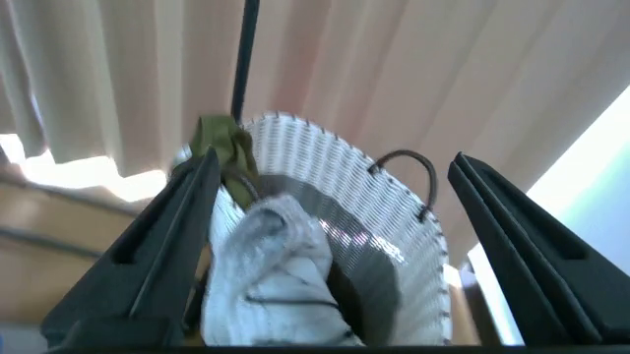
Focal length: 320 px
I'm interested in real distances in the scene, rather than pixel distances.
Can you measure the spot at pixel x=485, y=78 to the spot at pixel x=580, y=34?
204mm.
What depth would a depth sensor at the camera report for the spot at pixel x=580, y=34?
718mm.
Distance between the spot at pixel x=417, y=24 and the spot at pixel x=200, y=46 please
515mm.
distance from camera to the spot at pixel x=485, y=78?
844mm.
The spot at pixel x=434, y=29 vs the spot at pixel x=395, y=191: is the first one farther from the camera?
Yep.
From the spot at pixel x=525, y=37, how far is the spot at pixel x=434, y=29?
232mm.
